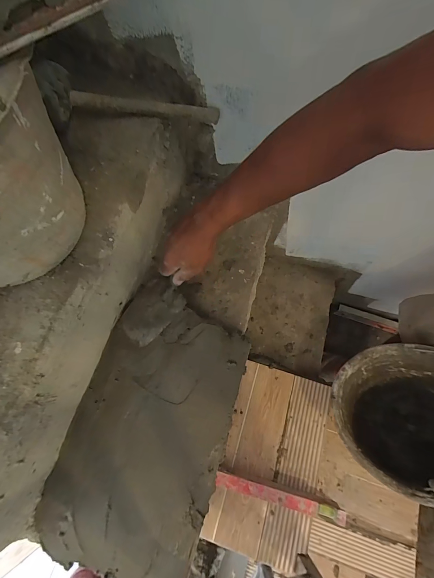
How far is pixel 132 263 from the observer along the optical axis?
20.89 inches

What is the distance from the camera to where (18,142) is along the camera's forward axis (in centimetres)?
23.1

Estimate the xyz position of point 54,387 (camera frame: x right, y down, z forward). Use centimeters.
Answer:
(-22.5, 13.6, 38.1)

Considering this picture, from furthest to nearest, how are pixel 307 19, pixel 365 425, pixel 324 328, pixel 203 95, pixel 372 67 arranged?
pixel 324 328
pixel 365 425
pixel 203 95
pixel 307 19
pixel 372 67

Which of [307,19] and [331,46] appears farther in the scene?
[331,46]

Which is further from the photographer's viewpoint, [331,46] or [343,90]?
[331,46]

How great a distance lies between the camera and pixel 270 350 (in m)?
0.796

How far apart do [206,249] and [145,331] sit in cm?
21.7

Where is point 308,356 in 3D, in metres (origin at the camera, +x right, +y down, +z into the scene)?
(0.262, 0.193, 0.789)

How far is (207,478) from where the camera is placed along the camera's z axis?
453mm

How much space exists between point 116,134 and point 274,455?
0.752 metres

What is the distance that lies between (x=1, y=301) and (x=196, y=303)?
1.083ft

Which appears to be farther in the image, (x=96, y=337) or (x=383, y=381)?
(x=383, y=381)

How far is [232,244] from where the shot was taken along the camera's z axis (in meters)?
0.632

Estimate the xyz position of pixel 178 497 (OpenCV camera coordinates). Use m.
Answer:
(-0.062, 0.332, 0.440)

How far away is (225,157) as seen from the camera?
576 mm

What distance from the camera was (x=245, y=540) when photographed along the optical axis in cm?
60.6

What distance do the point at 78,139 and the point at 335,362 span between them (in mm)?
985

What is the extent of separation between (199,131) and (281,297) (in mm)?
514

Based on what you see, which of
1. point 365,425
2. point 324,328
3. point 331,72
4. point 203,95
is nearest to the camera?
point 331,72

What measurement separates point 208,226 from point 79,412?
15.61 inches

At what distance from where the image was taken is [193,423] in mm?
478

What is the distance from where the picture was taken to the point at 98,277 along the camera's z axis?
40.1 centimetres
